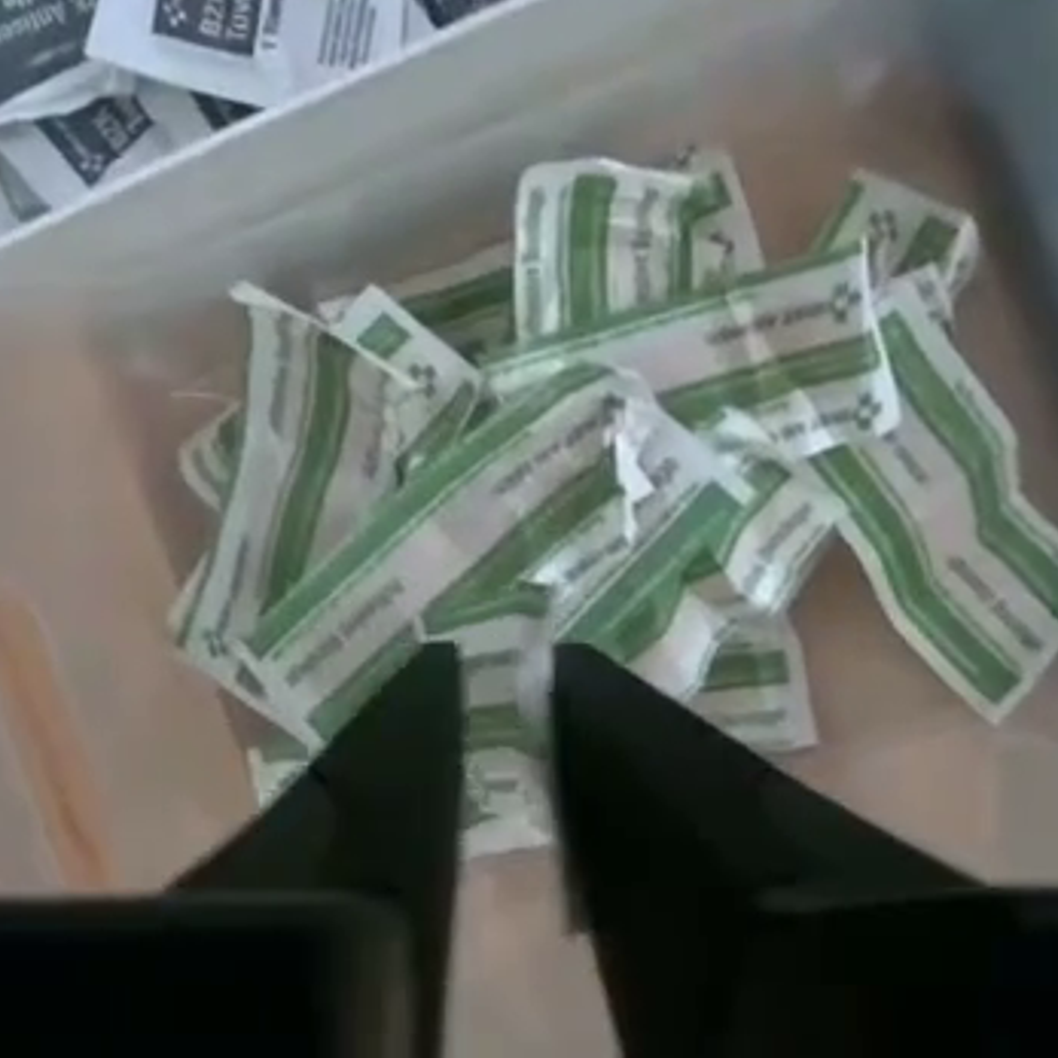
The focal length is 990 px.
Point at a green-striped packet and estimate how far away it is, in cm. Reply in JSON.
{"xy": [992, 589], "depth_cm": 18.3}
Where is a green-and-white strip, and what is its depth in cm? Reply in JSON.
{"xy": [333, 635], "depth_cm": 17.6}
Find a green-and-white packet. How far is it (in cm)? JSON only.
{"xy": [754, 352], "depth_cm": 16.9}
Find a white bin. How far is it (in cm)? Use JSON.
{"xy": [1004, 80], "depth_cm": 16.5}
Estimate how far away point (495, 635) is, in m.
0.16
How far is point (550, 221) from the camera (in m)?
0.16
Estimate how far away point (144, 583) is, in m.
0.22
